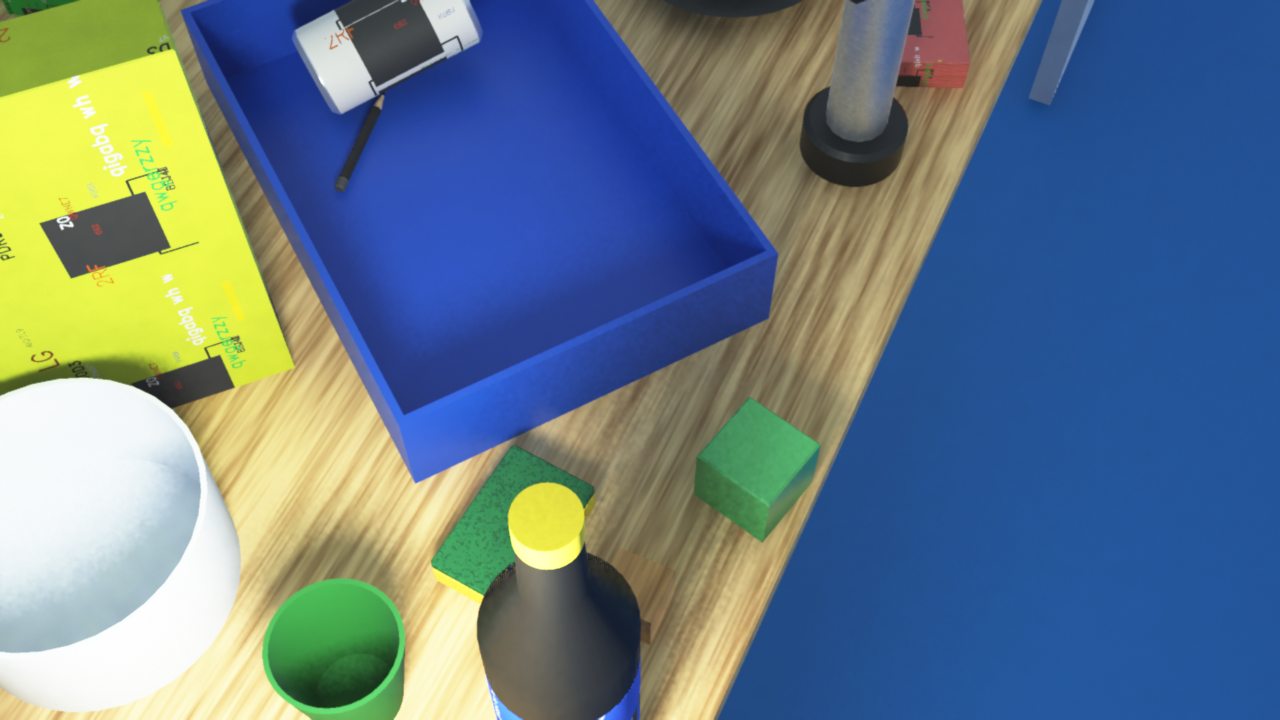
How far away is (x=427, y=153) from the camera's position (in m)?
1.054

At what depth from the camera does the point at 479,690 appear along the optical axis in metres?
0.850

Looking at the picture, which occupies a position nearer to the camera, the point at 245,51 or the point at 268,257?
the point at 268,257

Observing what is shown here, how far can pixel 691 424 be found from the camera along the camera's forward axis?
0.942 m

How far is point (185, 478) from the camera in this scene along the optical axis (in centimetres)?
91.6

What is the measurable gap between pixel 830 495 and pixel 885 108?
35.34 inches

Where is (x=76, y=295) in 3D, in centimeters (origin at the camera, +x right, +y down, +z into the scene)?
(-31.7, -3.6, 82.3)

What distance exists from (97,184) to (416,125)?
13.36 inches

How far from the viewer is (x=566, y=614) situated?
62.4cm

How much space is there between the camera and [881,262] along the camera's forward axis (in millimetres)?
1010

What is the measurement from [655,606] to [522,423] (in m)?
0.158

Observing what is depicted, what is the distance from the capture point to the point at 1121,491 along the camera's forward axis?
6.012 feet

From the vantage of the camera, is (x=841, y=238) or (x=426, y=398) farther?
(x=841, y=238)

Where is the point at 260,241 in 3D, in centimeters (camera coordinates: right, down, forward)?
(-26.4, -8.2, 101.6)

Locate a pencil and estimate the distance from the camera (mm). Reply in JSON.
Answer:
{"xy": [359, 145], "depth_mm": 1048}

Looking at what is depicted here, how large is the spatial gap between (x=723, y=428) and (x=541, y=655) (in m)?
0.274

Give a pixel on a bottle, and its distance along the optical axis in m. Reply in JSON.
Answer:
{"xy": [559, 620], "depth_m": 0.625}

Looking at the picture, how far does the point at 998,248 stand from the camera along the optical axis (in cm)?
202.7

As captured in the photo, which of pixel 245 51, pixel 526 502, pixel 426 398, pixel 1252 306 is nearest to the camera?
pixel 526 502
